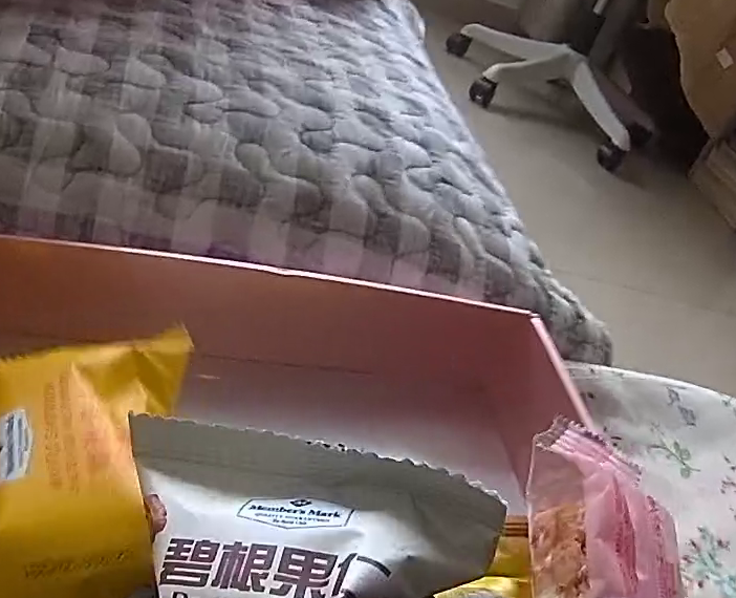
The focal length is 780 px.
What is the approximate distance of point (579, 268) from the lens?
126.5 centimetres

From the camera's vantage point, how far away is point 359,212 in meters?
0.325

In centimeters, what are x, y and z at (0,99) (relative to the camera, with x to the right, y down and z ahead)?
(-14.2, -8.3, 27.9)

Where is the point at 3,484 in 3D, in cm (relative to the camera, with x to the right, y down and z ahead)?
(-8.2, 4.0, 15.9)

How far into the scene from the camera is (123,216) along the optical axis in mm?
290

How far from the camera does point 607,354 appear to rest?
15.94 inches

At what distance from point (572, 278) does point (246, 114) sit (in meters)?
0.980

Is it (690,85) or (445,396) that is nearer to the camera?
(445,396)

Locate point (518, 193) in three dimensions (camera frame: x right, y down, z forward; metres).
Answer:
(0.273, -0.194, 1.398)

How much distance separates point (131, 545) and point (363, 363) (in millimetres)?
175

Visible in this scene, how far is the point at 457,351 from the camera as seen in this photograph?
0.324 m

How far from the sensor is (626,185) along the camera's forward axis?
168.2 cm

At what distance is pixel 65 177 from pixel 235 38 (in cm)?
14.0

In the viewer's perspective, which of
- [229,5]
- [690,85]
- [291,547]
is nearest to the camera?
[291,547]

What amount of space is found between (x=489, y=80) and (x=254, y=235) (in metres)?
1.489

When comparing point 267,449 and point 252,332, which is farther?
point 252,332

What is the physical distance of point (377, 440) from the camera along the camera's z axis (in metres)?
0.298

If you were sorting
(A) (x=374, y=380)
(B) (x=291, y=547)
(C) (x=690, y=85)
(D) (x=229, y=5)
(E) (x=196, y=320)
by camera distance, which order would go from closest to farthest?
(B) (x=291, y=547) → (E) (x=196, y=320) → (A) (x=374, y=380) → (D) (x=229, y=5) → (C) (x=690, y=85)

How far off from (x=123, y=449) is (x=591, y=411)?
0.257 meters

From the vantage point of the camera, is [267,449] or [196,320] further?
[196,320]

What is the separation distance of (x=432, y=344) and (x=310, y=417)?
6.0cm

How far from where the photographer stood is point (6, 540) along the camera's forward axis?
14.4 cm

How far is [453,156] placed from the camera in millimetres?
379
